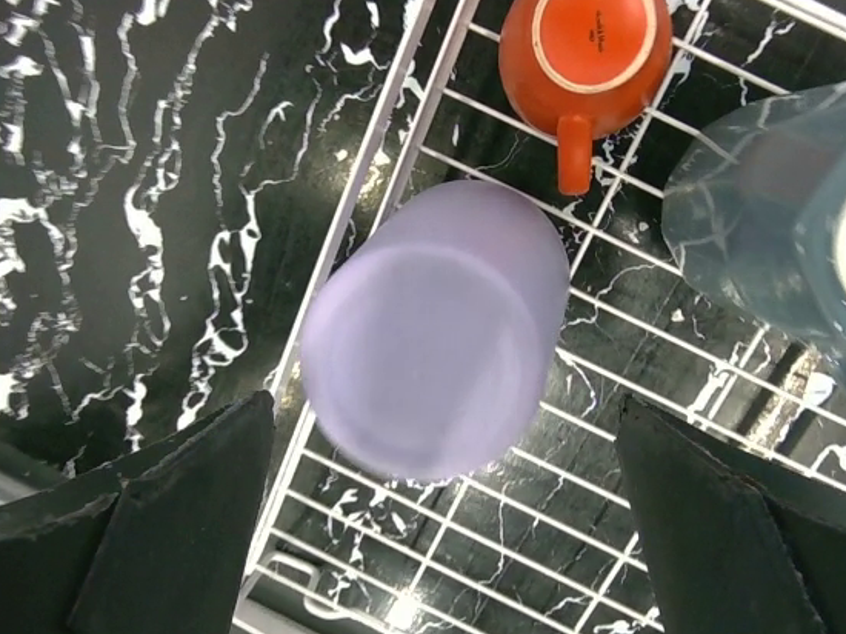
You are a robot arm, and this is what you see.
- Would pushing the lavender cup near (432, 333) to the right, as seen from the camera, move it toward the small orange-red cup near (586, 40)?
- yes
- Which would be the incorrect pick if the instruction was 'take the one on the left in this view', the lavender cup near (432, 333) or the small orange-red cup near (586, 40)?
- the small orange-red cup
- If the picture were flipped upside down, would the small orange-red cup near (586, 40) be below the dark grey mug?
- yes
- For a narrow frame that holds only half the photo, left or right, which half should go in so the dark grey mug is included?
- right
